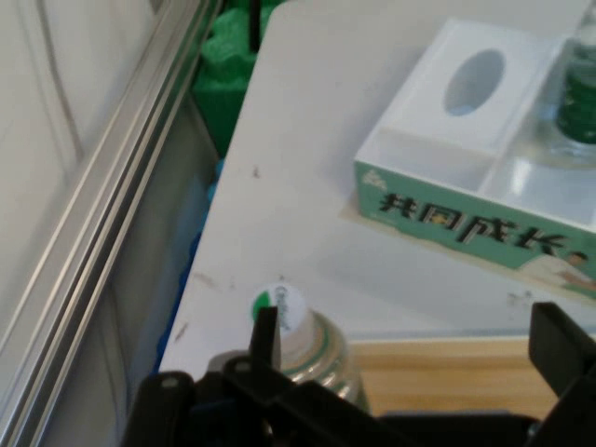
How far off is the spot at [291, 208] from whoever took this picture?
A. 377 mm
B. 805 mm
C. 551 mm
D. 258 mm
C.
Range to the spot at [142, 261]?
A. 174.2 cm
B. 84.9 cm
B.
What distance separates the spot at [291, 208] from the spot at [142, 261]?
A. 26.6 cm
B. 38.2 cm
B.
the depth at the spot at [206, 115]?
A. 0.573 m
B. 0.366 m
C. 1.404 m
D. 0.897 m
D.
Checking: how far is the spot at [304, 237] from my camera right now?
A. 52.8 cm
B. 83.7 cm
A.
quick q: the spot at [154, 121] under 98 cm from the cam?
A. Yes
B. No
A.
